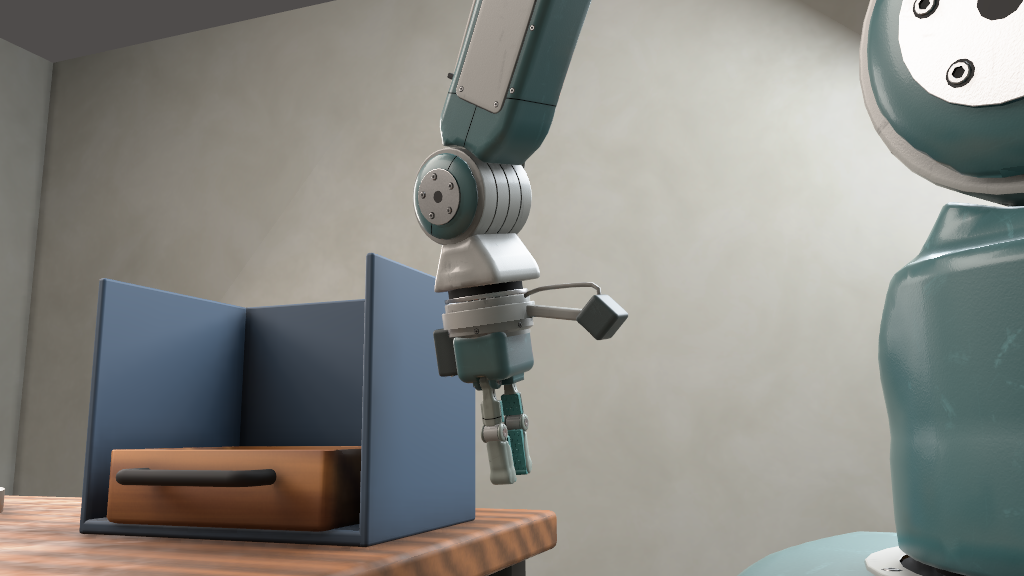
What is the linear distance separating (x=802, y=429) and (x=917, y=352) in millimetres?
2345

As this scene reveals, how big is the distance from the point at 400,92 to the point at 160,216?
1189 mm

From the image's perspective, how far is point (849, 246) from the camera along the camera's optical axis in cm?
248.0

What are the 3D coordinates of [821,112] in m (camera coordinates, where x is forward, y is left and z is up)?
(2.572, -0.962, 0.546)

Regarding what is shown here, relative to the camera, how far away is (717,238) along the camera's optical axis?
262.5 centimetres

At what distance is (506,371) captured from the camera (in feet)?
1.924

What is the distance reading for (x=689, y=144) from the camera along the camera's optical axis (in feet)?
8.881

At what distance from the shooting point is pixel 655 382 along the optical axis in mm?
2623

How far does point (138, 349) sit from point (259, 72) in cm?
289.2

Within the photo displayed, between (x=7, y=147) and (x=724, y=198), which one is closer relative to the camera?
(x=724, y=198)

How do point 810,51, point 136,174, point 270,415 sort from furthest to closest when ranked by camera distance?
point 136,174 → point 810,51 → point 270,415

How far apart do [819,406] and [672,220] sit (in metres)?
0.730

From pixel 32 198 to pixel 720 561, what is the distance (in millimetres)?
3273

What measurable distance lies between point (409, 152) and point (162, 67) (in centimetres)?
133.5

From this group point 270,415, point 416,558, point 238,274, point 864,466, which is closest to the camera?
point 416,558

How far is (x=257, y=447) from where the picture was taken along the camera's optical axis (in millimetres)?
828

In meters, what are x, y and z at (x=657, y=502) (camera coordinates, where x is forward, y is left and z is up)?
(2.562, -0.450, -0.664)

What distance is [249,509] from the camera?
635mm

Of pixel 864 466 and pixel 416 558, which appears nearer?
pixel 416 558

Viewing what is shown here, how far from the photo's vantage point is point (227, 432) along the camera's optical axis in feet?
2.847

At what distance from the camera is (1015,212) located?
0.252 metres

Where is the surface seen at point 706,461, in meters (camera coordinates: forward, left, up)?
(2.529, -0.595, -0.530)

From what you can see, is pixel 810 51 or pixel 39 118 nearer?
pixel 810 51
